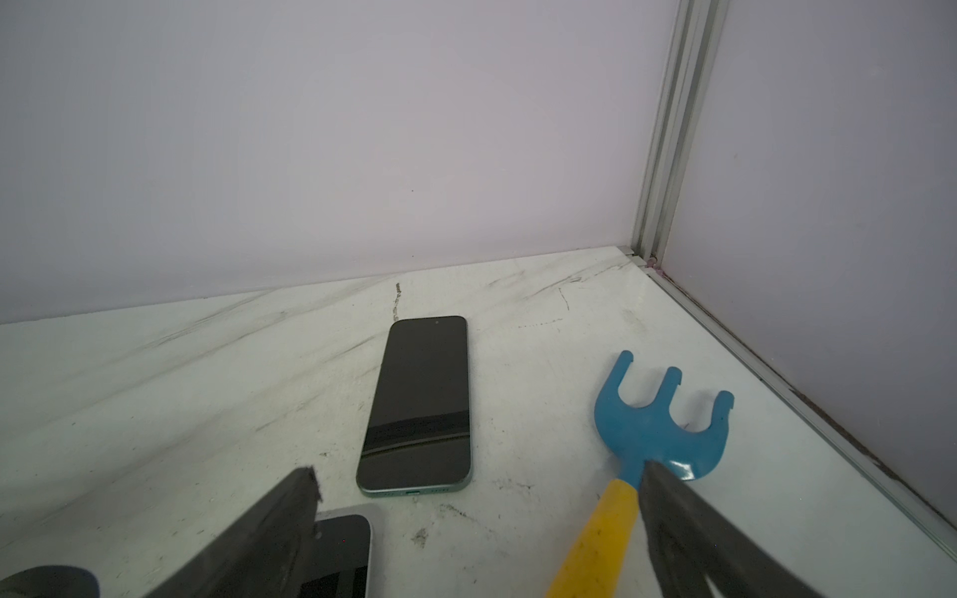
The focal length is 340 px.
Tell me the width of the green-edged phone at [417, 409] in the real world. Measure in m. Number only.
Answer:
0.071
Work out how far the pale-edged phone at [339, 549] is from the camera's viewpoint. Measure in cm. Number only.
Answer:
17.0
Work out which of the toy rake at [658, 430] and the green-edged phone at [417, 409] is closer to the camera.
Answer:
toy rake
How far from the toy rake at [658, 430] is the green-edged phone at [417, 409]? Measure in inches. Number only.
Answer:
6.1
